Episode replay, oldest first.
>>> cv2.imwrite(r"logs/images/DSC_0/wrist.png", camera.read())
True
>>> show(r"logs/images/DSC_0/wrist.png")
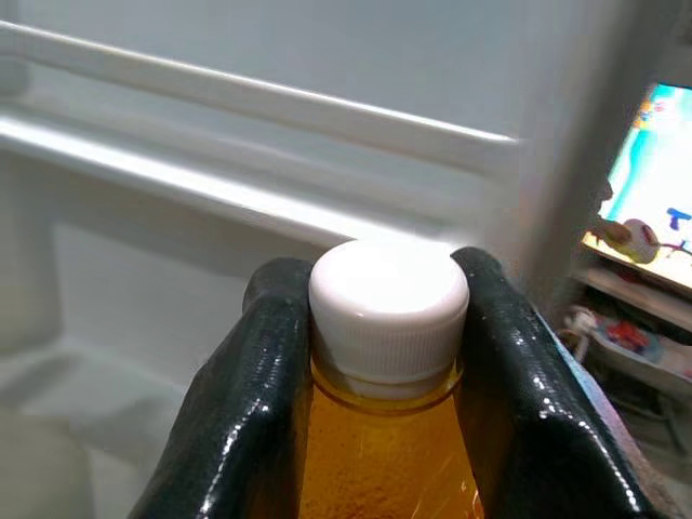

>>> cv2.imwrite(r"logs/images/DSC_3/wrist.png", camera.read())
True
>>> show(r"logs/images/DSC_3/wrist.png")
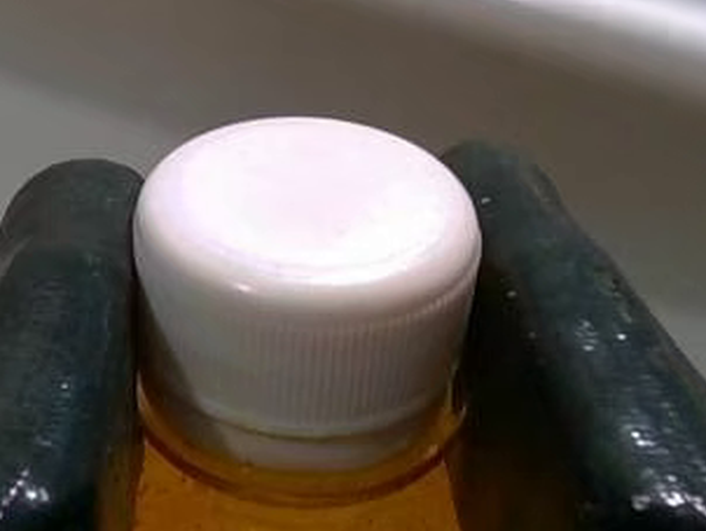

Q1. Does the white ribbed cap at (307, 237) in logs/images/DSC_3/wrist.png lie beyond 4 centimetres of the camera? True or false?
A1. true

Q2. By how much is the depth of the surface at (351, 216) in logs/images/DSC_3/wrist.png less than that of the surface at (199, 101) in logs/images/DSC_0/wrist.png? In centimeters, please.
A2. 14.6

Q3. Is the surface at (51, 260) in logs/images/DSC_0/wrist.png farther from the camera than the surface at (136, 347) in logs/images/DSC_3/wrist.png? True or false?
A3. true

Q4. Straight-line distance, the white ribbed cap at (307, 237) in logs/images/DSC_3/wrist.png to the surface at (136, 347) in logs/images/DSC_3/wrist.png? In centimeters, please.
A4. 1.7

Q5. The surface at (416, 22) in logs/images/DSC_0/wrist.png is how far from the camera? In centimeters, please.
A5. 18.0

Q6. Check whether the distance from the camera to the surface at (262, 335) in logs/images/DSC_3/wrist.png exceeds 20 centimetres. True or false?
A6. false

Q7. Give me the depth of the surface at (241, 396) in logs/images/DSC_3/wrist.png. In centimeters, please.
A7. 7.3

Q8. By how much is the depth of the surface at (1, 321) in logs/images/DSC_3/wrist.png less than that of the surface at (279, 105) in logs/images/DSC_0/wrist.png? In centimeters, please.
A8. 14.1

